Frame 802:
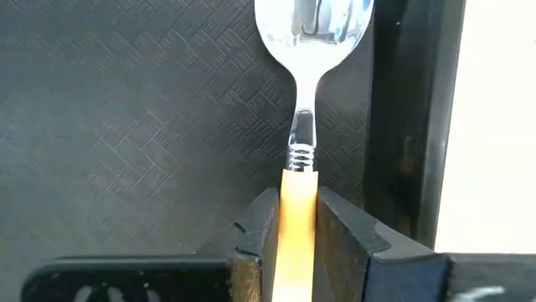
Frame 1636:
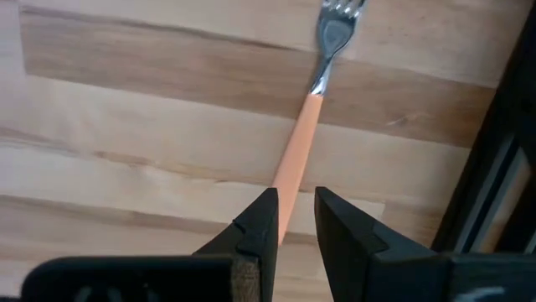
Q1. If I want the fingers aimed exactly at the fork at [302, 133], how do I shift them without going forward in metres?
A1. right by 0.010; up by 0.000

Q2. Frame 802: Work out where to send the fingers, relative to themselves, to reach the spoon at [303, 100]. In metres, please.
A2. right by 0.001; up by 0.037; forward by 0.009

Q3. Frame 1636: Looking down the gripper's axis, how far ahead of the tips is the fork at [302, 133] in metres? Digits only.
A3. 0.087

